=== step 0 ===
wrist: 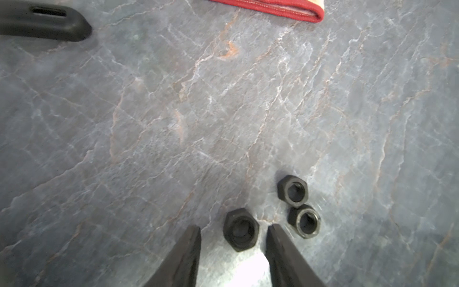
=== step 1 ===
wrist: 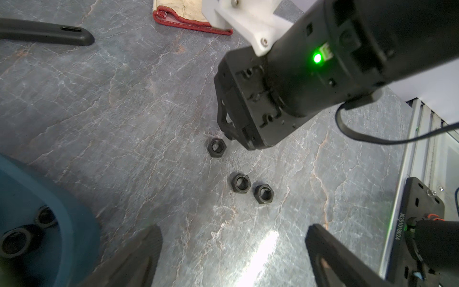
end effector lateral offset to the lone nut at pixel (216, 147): Left 0.019 m.
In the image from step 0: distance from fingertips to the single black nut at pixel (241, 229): 0.031 m.
